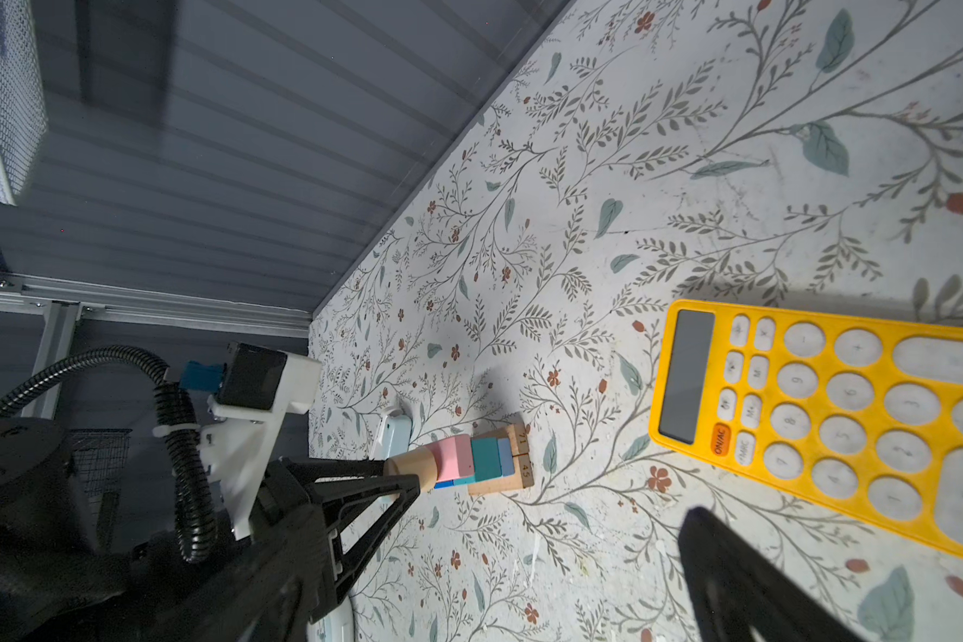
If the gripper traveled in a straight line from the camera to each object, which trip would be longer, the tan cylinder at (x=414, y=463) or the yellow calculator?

The tan cylinder

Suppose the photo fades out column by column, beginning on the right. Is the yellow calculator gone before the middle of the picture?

Yes

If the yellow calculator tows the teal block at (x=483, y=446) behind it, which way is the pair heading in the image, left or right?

Right

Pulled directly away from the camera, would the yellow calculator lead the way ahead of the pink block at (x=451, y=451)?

No

